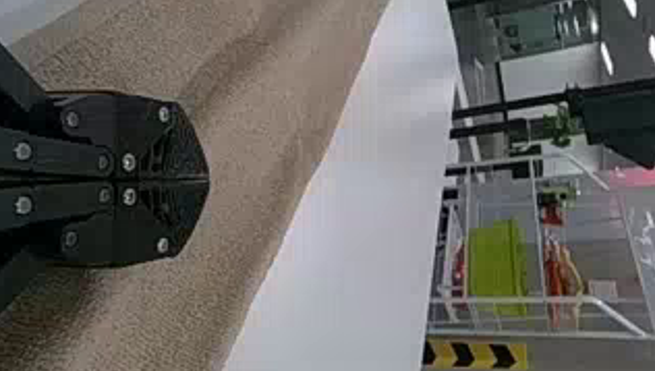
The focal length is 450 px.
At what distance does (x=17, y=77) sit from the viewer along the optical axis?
0.13 meters

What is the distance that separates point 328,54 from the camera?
370mm

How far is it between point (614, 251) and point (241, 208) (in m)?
2.56

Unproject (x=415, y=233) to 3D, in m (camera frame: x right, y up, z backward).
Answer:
(0.112, -0.060, -0.564)

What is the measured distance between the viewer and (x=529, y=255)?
1.73 metres

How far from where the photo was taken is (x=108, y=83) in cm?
19.2

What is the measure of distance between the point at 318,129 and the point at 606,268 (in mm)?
2409

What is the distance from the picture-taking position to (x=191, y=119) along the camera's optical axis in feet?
0.76

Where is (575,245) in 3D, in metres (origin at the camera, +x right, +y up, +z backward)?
(1.360, -0.331, -2.378)

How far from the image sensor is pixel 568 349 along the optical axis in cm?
200.2

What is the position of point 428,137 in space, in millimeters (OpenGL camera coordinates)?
(152, 72, -671)

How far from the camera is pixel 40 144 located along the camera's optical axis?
0.12 meters

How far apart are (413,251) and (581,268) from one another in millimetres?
2148

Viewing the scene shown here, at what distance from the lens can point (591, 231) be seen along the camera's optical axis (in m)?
2.34

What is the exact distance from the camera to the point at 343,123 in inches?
15.56

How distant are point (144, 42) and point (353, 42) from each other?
0.26 metres

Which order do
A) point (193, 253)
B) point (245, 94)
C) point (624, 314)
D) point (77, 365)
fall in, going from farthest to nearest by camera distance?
point (624, 314) → point (245, 94) → point (193, 253) → point (77, 365)

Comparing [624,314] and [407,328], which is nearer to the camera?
[407,328]

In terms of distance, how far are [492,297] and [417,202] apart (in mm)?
1185

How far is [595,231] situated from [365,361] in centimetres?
240.5

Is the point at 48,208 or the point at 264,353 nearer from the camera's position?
the point at 48,208

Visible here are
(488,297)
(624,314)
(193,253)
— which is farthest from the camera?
(624,314)

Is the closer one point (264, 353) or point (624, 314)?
point (264, 353)
